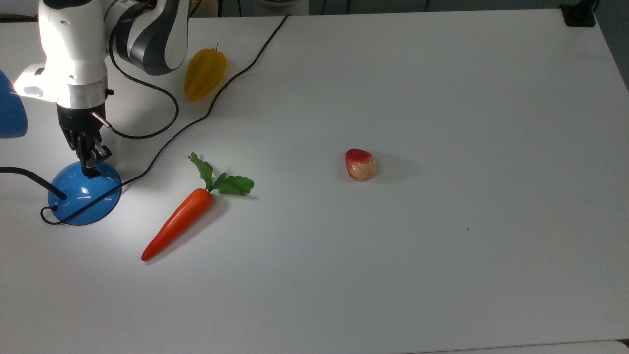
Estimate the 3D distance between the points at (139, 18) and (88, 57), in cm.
9.9
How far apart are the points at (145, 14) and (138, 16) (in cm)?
1.1
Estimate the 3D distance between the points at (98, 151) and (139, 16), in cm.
25.1
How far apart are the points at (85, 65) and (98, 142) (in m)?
0.161
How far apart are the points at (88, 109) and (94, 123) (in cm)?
2.5
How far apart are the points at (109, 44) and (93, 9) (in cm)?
8.4
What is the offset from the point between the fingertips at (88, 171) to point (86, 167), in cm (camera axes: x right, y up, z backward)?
0.6, 0.7, 2.0
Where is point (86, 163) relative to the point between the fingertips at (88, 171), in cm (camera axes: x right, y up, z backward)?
1.0, 1.5, 2.8
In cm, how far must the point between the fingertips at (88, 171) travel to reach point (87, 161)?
5.8
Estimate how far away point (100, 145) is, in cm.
77.8
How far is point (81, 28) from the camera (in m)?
0.620
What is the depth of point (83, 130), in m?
0.743
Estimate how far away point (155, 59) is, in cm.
69.1
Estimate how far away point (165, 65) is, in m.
0.709
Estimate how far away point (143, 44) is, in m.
0.681
